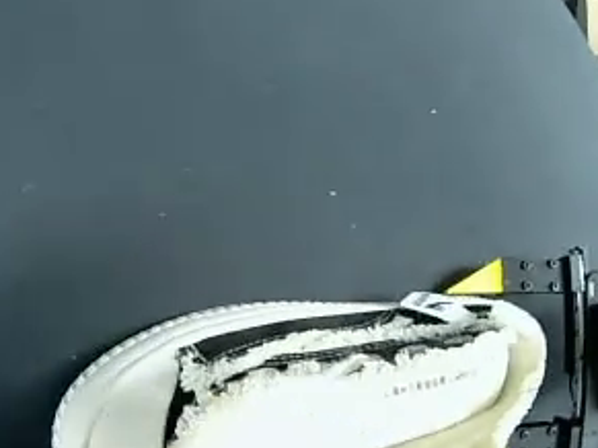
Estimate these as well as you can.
the point at x=169, y=58 camera range: 23 centimeters
the point at x=455, y=264 observed depth: 27 centimeters
distance the point at x=249, y=259 to the point at x=455, y=264: 14 centimeters
depth of the point at x=42, y=114: 20 centimeters
